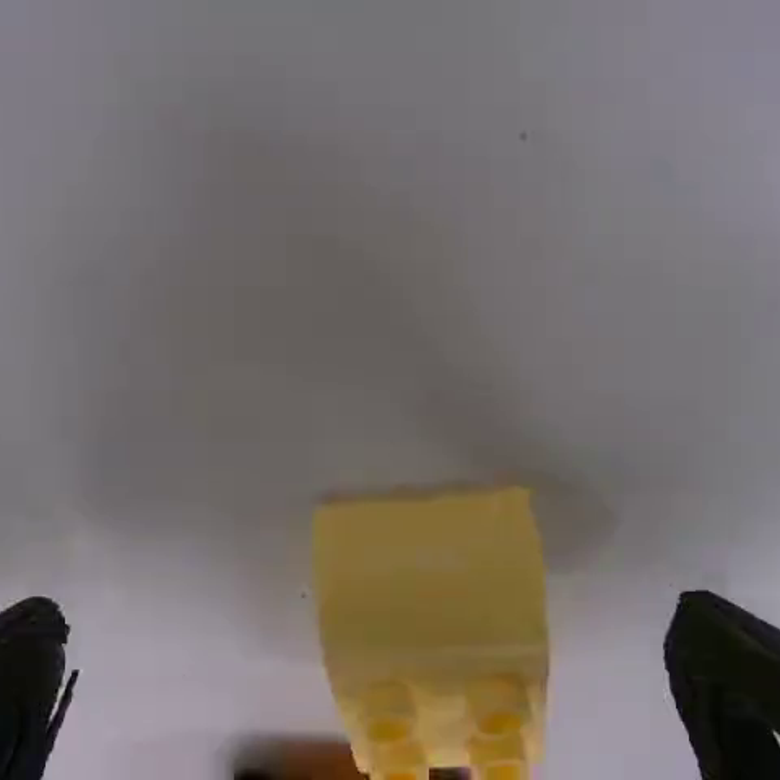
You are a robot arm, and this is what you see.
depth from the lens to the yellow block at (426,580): 9 centimeters
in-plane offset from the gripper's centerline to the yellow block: right: 1 centimeter; up: 1 centimeter
